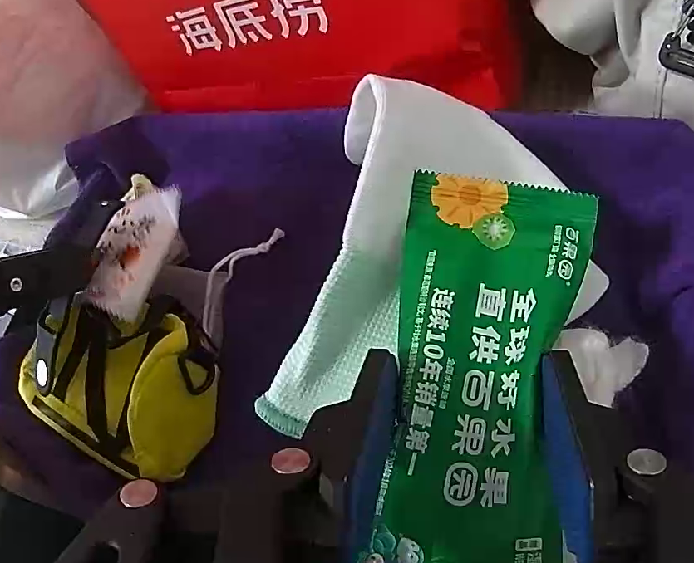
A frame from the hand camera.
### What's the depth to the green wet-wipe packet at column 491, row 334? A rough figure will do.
about 12 centimeters

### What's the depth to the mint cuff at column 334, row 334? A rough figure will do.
about 15 centimeters

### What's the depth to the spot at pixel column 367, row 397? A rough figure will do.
about 10 centimeters

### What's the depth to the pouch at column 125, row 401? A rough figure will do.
about 20 centimeters

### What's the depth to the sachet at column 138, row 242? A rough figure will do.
about 22 centimeters

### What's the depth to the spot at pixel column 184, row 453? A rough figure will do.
about 19 centimeters

